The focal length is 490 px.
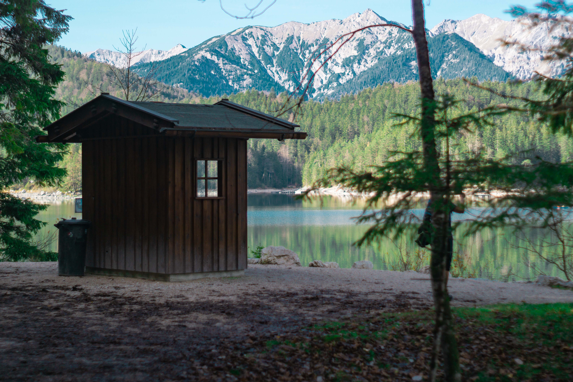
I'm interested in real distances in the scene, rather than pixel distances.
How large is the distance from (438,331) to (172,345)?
2682 millimetres

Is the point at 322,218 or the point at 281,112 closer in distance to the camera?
the point at 281,112

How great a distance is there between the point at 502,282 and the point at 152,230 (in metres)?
7.02

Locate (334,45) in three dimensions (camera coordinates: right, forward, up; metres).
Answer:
(0.54, 5.47, 1.63)

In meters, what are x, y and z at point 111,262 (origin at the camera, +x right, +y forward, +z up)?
(-3.46, 9.62, -1.40)

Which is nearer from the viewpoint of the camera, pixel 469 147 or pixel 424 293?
pixel 469 147

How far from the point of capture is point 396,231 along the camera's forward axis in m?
3.56

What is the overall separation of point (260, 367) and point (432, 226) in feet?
6.18

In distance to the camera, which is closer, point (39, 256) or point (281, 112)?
point (281, 112)

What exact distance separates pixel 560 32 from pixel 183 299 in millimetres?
5994

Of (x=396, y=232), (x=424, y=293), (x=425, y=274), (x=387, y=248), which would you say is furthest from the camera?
(x=387, y=248)

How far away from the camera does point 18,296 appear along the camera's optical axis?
297 inches

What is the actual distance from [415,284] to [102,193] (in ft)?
21.0

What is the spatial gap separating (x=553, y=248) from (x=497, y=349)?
2243 cm

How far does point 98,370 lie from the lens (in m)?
4.09

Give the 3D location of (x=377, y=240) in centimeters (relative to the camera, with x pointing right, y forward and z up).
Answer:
(64, 346, -35)

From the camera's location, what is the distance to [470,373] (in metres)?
4.13

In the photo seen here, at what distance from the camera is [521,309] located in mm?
6359

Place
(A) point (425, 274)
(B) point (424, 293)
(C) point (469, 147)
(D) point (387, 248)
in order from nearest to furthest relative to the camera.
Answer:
(C) point (469, 147)
(B) point (424, 293)
(A) point (425, 274)
(D) point (387, 248)

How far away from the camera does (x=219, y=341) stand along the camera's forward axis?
16.5ft

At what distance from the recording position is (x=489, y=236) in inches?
1048

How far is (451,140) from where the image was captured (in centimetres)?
399

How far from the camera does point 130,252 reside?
9.32 meters
